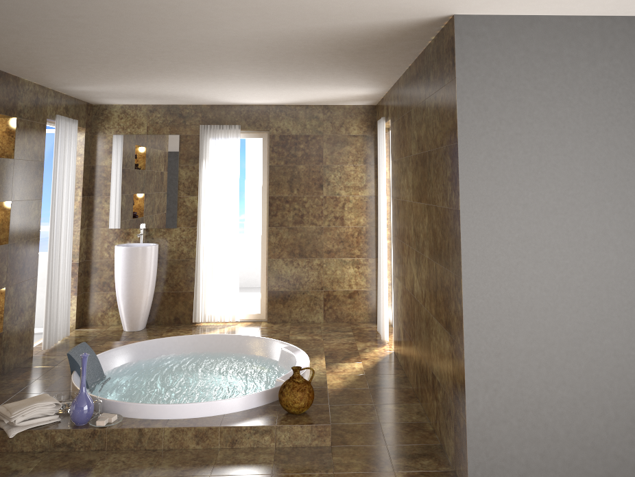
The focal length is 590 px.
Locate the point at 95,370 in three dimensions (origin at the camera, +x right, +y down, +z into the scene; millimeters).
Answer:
(-1707, 985, 4937)

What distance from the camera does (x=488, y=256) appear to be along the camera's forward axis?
3214 millimetres

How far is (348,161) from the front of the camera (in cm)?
695

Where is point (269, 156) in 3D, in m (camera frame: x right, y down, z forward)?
(-0.56, -0.96, 6.93)

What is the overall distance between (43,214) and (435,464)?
500 centimetres

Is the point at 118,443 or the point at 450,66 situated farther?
the point at 118,443

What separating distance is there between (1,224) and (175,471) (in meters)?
2.81

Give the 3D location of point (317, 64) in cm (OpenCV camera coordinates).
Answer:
(-1, -134, 447)

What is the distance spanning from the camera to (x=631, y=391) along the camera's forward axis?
3.29 metres

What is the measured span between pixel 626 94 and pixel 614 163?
0.39 meters

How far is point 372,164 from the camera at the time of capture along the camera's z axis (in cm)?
696

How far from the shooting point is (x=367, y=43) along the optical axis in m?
3.78

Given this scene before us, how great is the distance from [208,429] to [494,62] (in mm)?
2742

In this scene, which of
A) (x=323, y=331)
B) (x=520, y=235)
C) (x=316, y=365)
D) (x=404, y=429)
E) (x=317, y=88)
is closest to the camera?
(x=520, y=235)

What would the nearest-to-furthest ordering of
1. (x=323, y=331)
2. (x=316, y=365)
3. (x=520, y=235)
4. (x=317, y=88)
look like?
(x=520, y=235), (x=316, y=365), (x=317, y=88), (x=323, y=331)

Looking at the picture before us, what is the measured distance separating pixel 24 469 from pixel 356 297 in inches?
159

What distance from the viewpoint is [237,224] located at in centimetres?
699

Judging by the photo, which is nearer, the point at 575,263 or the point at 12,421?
the point at 575,263

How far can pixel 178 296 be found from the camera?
23.2ft

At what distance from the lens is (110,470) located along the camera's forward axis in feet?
12.0

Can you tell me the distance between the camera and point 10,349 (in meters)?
5.43

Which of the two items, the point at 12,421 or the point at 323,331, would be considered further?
the point at 323,331

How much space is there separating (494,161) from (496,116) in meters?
0.25
